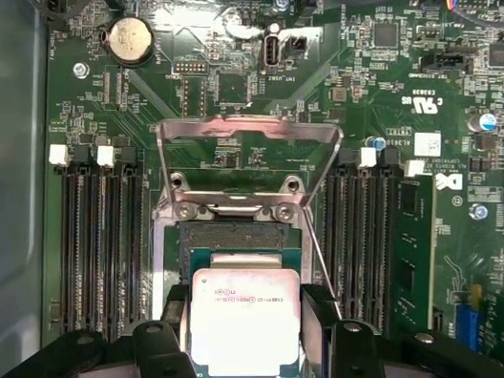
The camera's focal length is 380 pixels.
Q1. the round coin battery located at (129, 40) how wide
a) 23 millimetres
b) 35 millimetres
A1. a

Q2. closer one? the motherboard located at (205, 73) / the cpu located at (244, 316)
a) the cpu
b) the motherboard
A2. a

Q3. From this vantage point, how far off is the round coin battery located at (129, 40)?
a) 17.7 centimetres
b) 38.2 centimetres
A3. a

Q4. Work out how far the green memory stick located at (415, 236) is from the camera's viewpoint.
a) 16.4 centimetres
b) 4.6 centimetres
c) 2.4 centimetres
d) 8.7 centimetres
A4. a

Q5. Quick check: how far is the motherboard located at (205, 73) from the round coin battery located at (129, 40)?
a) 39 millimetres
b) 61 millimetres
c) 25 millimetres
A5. a

